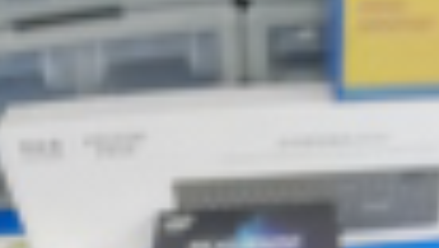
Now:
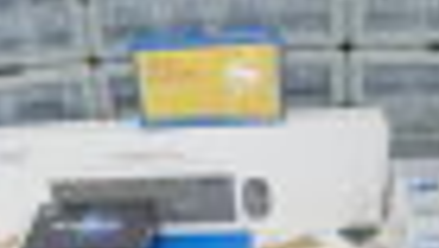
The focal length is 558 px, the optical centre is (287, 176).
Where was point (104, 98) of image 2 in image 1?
[256, 55]
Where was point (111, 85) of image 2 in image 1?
[269, 37]
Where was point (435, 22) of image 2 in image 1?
out of view
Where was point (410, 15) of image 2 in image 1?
out of view
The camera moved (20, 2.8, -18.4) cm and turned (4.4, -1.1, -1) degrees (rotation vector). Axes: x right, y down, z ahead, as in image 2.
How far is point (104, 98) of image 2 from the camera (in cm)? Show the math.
Same point in image 1: (256, 55)
Lens distortion: too large to triangulate
Depth by eye: about 63.3 cm
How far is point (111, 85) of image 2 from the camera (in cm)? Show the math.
Same point in image 1: (269, 37)
Lens distortion: too large to triangulate
Depth by eye: about 62.6 cm
